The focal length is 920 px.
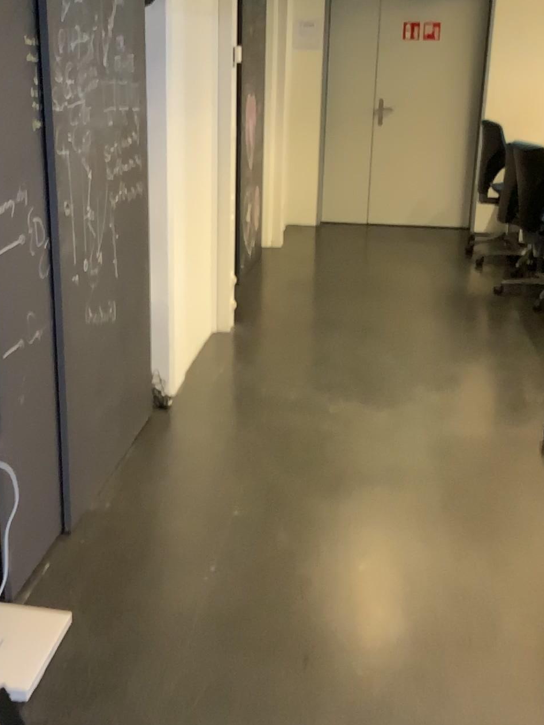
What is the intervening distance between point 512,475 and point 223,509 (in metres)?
1.11

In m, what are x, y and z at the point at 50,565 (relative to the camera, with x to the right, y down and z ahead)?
(-0.67, 0.61, 2.83)

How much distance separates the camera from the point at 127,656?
95.9 inches

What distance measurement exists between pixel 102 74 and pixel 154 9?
0.68 m

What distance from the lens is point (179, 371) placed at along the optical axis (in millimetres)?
4311

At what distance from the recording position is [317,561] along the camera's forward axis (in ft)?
9.50

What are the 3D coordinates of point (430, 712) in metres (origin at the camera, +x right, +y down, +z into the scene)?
(0.38, 0.84, 2.28)

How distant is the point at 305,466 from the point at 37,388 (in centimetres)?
121

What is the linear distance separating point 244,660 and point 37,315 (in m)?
1.11

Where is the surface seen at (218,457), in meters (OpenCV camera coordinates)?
(-0.20, 0.37, 3.57)

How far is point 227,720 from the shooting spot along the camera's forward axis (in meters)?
2.22

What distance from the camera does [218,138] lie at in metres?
4.90

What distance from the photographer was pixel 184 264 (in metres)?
4.30

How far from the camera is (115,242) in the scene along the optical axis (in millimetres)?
3295

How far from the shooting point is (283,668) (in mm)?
2406

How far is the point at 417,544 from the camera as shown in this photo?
9.86 feet
